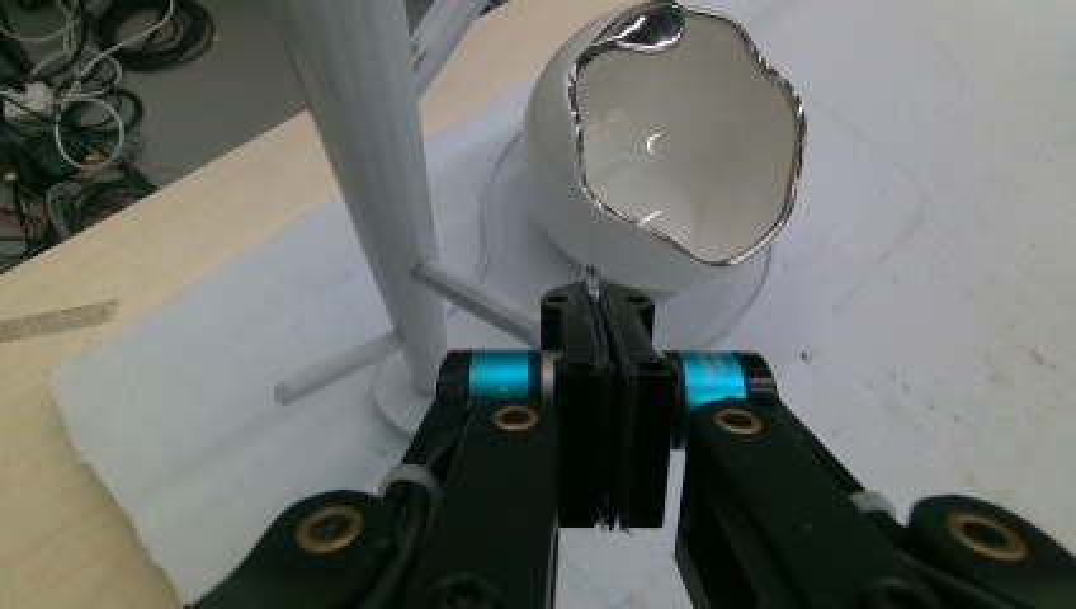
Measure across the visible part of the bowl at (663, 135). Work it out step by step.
Actual size ≈ 13.4 cm
Opposite edges: (526, 111), (795, 183)
Size in the image = sqrt((795 - 526)^2 + (183 - 111)^2) = 278 px
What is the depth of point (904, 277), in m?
0.334
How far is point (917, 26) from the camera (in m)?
0.436
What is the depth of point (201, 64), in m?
1.169
